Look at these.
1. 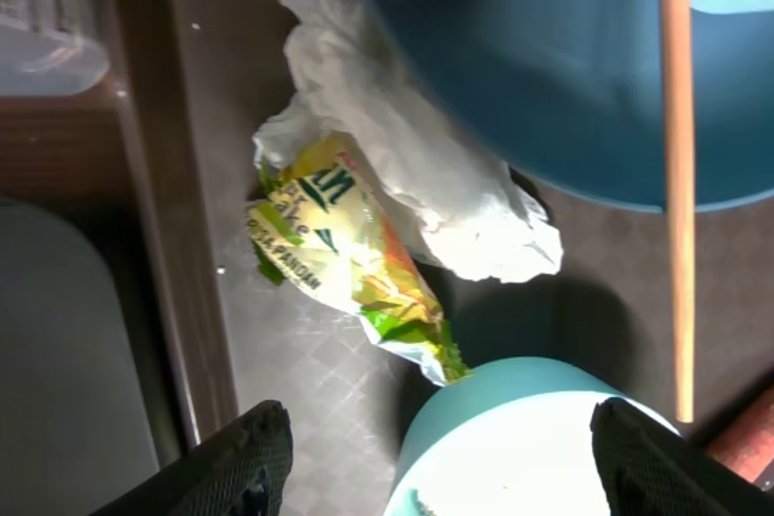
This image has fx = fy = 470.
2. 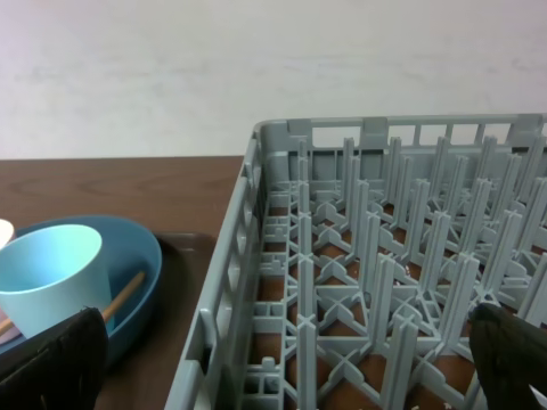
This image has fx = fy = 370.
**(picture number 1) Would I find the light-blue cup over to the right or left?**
right

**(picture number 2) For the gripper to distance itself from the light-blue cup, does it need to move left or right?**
right

